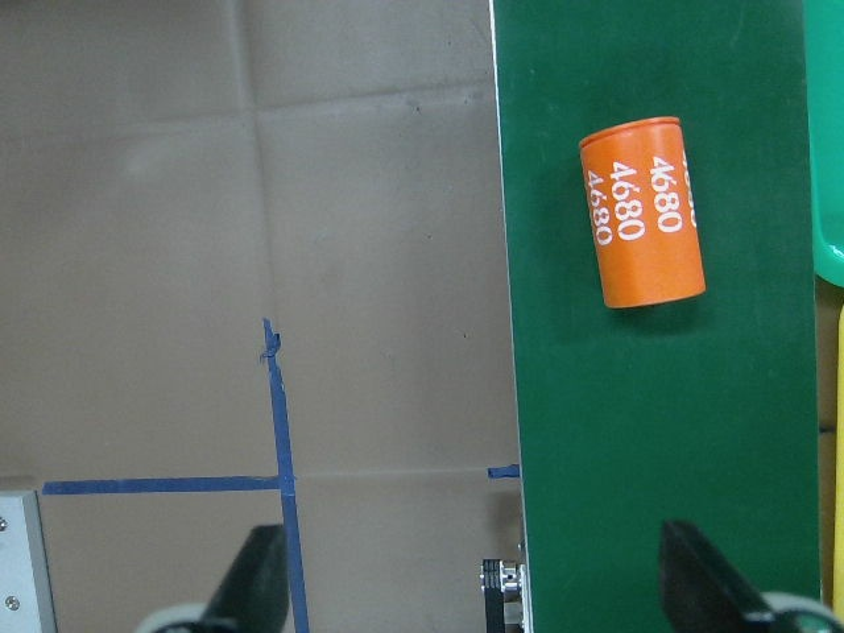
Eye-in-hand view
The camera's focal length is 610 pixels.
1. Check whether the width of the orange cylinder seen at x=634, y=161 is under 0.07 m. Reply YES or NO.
YES.
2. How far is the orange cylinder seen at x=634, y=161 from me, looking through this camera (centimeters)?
27.5 cm.
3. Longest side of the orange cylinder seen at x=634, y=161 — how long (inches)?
3.3 in.
